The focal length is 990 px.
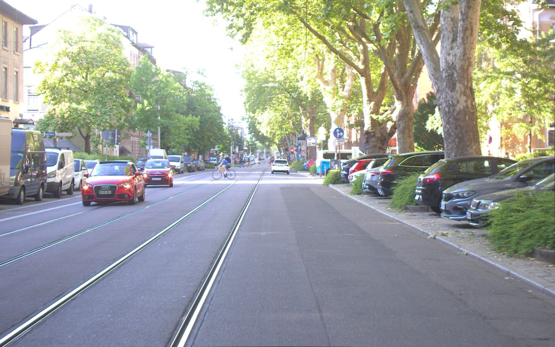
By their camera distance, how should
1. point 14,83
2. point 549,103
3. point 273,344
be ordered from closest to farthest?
point 273,344, point 14,83, point 549,103

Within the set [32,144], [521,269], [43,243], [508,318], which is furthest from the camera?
[32,144]

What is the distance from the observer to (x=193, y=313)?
9862 mm

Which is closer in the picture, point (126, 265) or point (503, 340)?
point (503, 340)

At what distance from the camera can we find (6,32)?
55501mm

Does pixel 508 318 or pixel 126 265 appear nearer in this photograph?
pixel 508 318

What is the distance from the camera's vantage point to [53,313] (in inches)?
379

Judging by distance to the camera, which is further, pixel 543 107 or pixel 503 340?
pixel 543 107

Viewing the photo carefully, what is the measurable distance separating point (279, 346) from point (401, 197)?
70.5 feet

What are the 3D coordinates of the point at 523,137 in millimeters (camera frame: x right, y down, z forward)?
(17868, -2339, 71382)

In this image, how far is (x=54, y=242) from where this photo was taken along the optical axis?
1767cm

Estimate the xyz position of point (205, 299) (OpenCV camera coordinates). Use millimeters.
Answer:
(-766, 1404, 10811)

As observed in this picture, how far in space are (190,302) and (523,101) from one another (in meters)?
51.5

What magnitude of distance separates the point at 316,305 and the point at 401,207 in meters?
19.7

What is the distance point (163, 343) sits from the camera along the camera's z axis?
26.6ft

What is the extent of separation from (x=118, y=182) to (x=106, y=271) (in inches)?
748

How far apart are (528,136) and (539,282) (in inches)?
2398

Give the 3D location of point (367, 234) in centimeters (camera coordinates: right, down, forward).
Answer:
(185, 129, 1989)

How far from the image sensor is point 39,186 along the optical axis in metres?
36.4

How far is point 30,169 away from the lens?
35102 millimetres

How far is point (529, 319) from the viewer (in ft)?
31.5

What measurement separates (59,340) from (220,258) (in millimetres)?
6682

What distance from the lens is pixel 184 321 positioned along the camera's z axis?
360 inches
